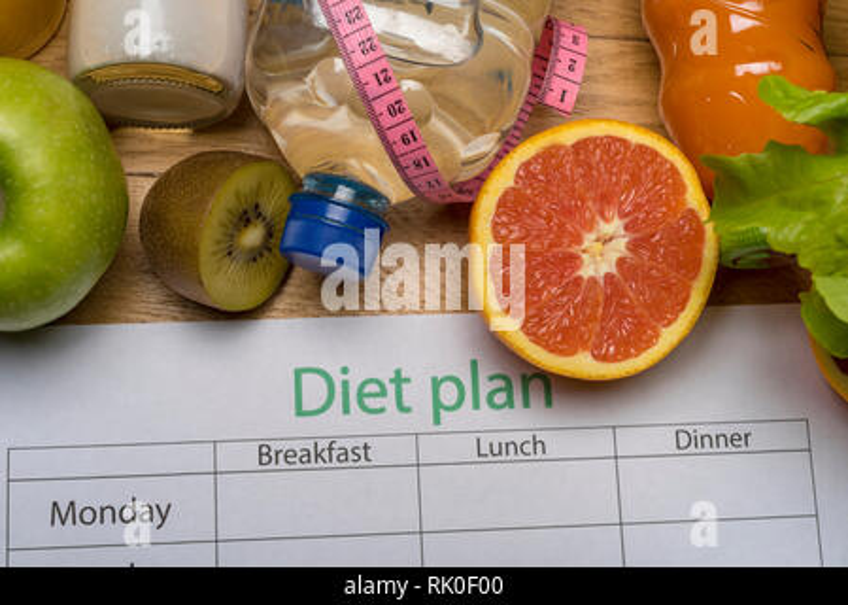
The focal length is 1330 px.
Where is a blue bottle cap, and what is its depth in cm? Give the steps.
Pixel: (335, 227)
Edge pixels: (284, 233), (384, 220)
Size in pixels = √((384 - 284)² + (233 - 220)²) = 101 px
Actual size ≈ 3.0 cm
Distance from the camera = focal length · actual size / size in pixels = 1330 · 3.0 / 101 = 39.5 cm
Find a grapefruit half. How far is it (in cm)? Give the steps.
Pixel: (593, 248)
Edge pixels: (592, 120), (595, 379)
Size in pixels = √((595 - 592)² + (379 - 120)²) = 259 px
Actual size ≈ 8.1 cm
Distance from the camera = focal length · actual size / size in pixels = 1330 · 8.1 / 259 = 41.6 cm
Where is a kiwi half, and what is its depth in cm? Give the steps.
Pixel: (220, 229)
Edge pixels: (214, 307), (223, 152)
Size in pixels = √((223 - 214)² + (307 - 152)²) = 155 px
Actual size ≈ 4.8 cm
Distance from the camera = focal length · actual size / size in pixels = 1330 · 4.8 / 155 = 41.2 cm
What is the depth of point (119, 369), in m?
0.430
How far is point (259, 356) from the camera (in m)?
0.434
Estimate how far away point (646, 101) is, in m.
0.447
